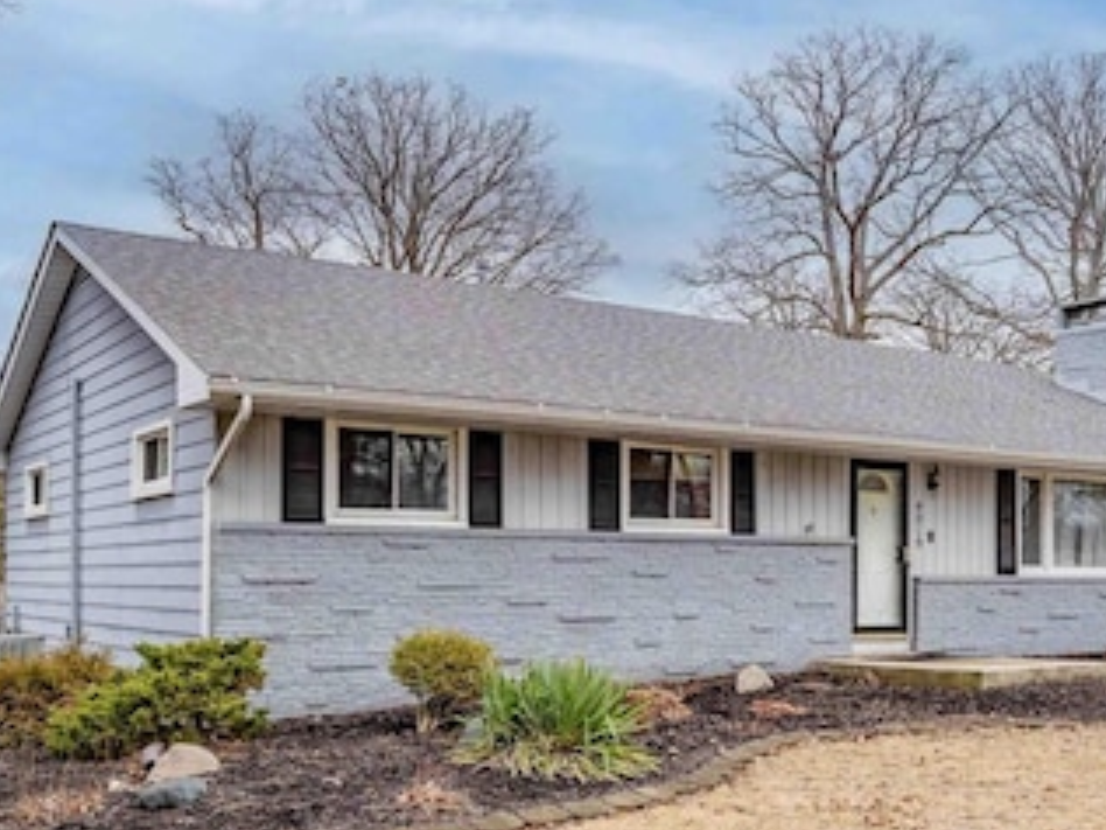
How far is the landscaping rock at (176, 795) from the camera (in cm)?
629.7
